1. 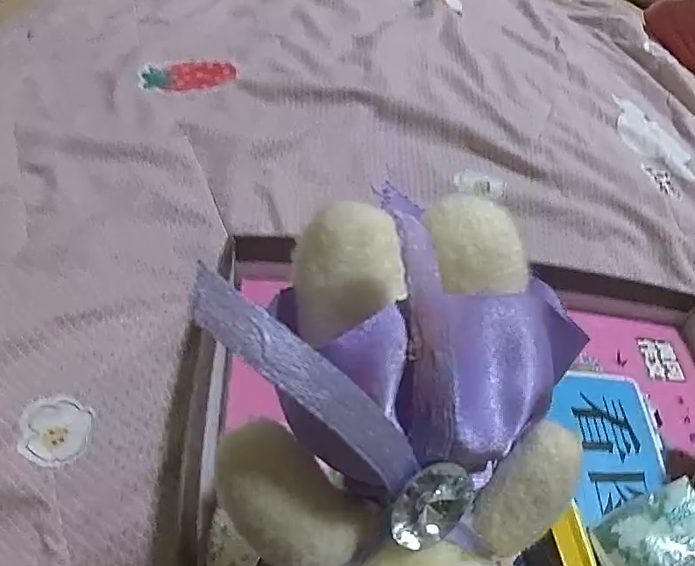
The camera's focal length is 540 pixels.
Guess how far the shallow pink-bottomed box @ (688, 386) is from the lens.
0.282m.
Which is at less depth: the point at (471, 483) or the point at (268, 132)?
The point at (471, 483).
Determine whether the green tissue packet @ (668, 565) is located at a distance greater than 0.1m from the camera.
Yes.
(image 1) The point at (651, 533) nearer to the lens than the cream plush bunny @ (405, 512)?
No.
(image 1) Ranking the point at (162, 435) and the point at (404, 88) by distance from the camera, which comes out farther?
The point at (404, 88).
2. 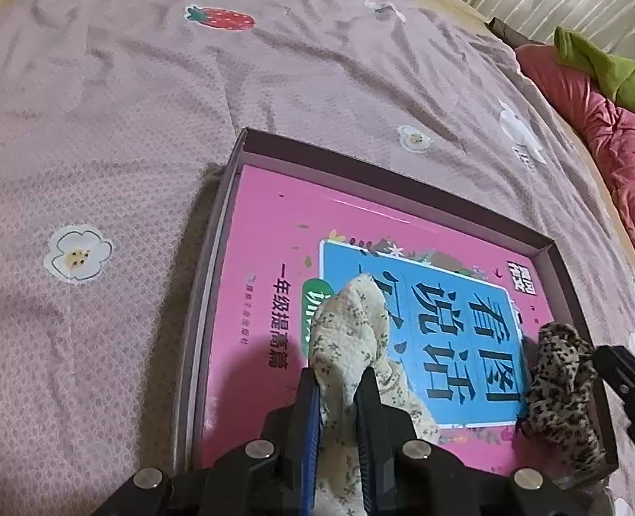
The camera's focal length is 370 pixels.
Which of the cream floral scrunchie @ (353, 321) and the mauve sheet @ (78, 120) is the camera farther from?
The mauve sheet.
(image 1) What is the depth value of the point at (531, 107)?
0.454m.
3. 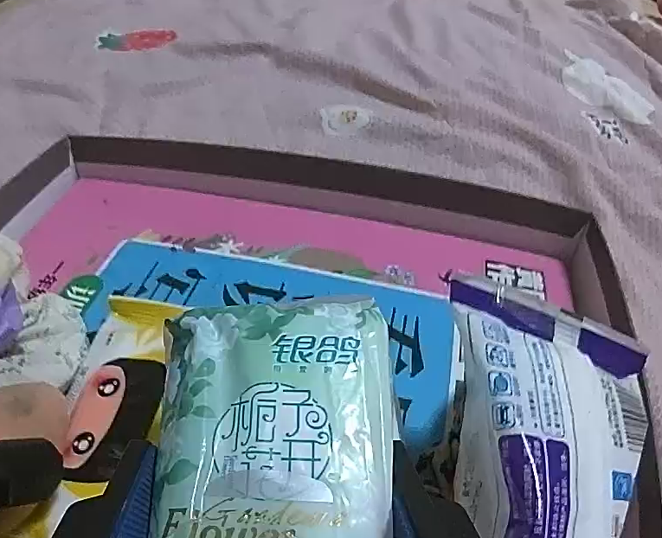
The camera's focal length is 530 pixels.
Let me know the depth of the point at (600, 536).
0.104m.
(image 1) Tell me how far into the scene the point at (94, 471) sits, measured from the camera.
0.198m.
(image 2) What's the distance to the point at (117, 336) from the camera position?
0.148m.
